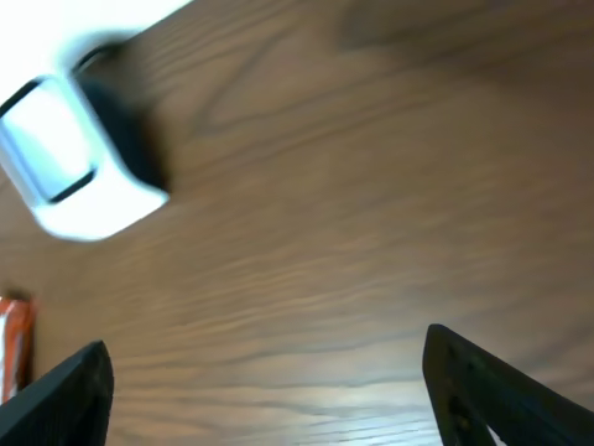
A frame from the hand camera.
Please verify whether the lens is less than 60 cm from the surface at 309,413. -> yes
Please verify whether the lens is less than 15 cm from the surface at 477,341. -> no
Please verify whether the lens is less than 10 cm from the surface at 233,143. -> no
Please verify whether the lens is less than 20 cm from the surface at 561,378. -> no
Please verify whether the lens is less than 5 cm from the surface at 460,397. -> no
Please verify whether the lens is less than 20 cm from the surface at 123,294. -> no
